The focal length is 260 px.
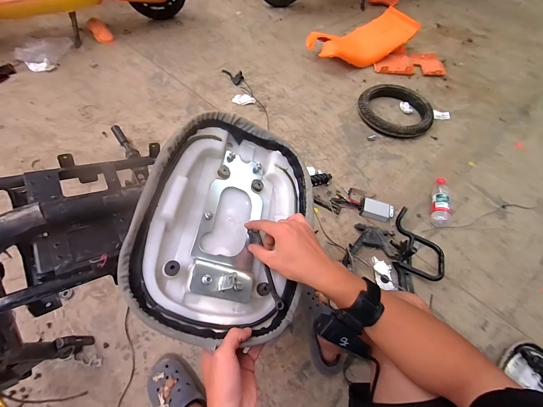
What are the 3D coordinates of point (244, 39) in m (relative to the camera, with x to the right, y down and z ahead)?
(-0.169, -1.024, 1.623)

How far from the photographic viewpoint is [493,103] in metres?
1.32

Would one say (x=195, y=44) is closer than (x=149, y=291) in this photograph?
No

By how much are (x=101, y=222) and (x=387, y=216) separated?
94.0 centimetres

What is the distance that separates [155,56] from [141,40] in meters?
0.20

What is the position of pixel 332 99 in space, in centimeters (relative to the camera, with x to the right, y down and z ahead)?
(32.5, -55.6, 139.5)

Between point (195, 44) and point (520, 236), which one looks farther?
point (195, 44)

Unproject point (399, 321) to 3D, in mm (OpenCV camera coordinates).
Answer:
(164, 151, 334)

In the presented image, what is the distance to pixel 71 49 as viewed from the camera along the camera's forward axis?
1.46 meters

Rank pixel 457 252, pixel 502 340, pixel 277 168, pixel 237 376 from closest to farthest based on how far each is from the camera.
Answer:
1. pixel 237 376
2. pixel 277 168
3. pixel 502 340
4. pixel 457 252

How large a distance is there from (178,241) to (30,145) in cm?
117.3

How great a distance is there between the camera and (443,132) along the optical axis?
48.88 inches

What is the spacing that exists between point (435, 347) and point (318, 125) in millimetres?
1122

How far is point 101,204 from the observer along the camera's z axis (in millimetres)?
388

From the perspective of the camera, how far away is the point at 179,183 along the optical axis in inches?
15.22

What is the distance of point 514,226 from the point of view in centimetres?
99.8

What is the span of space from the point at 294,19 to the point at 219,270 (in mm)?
1957

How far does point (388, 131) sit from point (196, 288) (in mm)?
1192

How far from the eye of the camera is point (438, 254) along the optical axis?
3.077 ft

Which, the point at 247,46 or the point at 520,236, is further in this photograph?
the point at 247,46

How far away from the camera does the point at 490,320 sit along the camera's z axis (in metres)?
0.83

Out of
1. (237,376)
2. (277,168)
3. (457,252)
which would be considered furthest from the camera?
(457,252)

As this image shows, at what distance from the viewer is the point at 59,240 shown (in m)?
0.35
